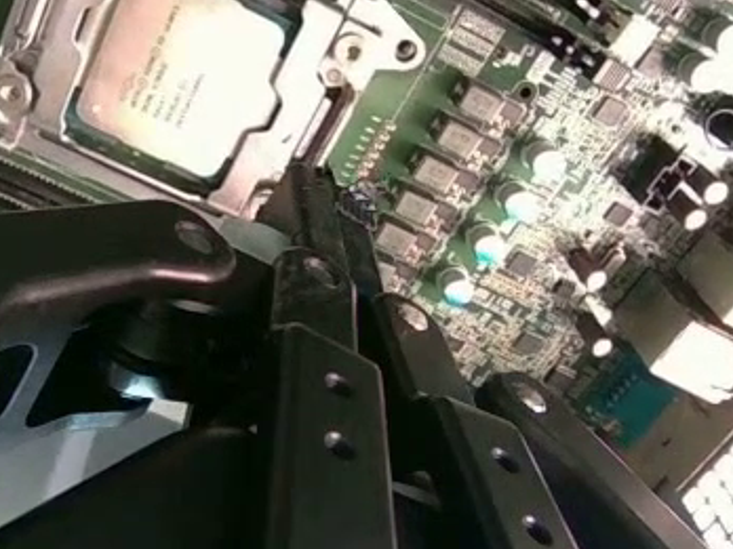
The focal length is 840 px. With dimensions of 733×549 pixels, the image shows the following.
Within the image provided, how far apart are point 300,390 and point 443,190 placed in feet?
0.45

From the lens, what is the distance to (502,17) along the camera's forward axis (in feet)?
0.66

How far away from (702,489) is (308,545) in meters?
0.18

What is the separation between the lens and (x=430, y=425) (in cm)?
10.0

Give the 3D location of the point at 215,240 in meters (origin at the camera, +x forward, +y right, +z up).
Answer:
(0.111, -0.020, 0.005)

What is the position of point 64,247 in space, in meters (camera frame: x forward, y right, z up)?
(0.092, -0.035, 0.003)

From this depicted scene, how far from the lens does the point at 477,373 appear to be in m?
0.25

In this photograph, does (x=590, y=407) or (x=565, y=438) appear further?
(x=590, y=407)

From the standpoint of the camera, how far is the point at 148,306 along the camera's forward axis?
10.1 centimetres

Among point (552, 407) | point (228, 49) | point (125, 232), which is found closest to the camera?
point (125, 232)

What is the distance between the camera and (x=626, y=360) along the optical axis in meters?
0.25

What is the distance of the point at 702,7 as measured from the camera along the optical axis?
20.7 centimetres

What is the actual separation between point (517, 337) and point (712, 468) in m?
0.06

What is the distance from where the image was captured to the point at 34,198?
21.2 centimetres

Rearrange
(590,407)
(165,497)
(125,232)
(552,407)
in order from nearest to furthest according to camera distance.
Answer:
1. (165,497)
2. (125,232)
3. (552,407)
4. (590,407)

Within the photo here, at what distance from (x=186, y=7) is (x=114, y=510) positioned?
14.3cm

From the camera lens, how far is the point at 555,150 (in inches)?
8.40

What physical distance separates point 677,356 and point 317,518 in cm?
16.9

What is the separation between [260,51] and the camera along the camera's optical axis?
0.635 ft

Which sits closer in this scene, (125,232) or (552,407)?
(125,232)

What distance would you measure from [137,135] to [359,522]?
0.486ft

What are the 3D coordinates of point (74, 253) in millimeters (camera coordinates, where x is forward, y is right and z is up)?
(92, -33, 2)

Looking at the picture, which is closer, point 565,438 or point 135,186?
point 565,438
